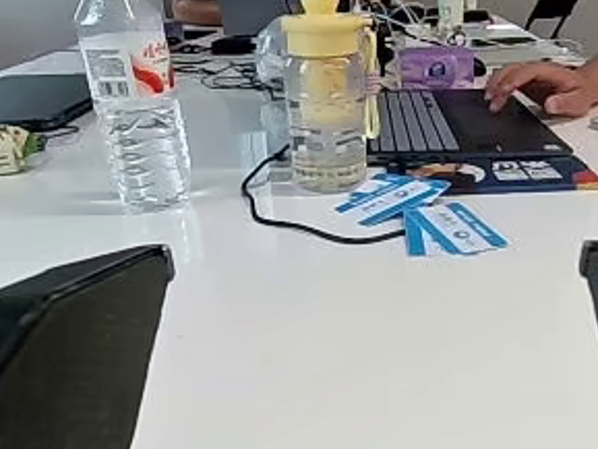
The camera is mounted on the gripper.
nearer to lens (the point at (383,421) / the point at (251,166)): the point at (383,421)
the point at (241,181) depth estimate: 0.698 meters
the point at (369,176) z-depth: 0.675 meters
the point at (402,212)/the point at (466,265) closer to camera: the point at (466,265)
